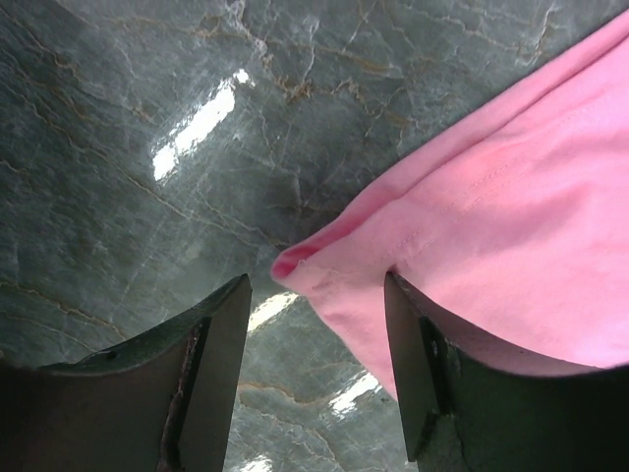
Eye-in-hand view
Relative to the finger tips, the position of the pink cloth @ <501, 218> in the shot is higher.
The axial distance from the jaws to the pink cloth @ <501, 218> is 3 cm.
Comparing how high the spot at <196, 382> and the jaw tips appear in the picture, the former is lower.
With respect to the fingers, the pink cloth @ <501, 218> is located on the right.
